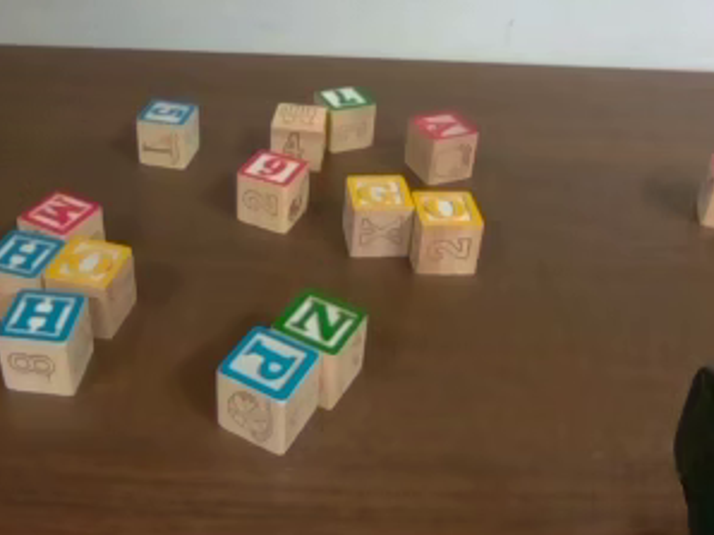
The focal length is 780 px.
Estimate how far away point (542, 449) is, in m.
0.296
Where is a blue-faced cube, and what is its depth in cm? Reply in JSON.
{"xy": [46, 322], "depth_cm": 31.1}
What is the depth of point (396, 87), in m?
0.574
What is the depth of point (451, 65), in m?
0.608
